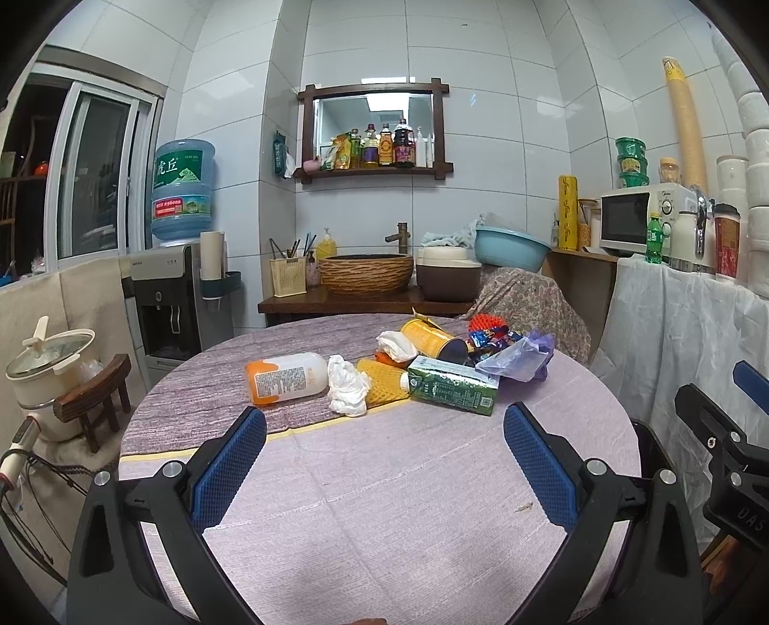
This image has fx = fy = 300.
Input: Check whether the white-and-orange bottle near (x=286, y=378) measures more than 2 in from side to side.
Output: Yes.
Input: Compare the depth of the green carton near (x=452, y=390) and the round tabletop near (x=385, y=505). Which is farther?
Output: That's the green carton.
